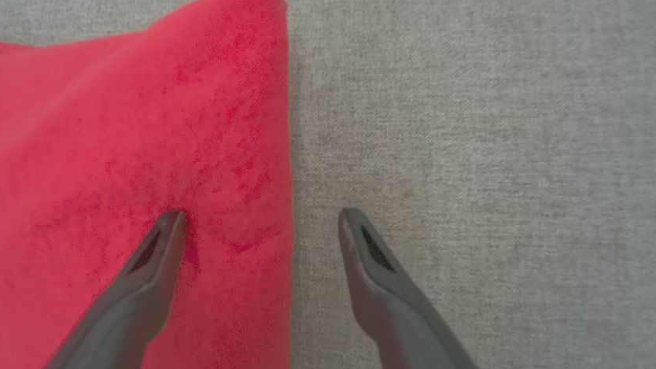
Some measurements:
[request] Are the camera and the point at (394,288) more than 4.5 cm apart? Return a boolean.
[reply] True
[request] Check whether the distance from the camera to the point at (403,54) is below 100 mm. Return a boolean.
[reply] False
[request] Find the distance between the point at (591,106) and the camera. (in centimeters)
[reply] About 13.2 cm.
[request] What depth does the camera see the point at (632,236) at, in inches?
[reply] About 4.9 in.
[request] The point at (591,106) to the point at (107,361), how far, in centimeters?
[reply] About 15.1 cm.
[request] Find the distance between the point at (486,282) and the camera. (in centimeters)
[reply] About 12.5 cm.
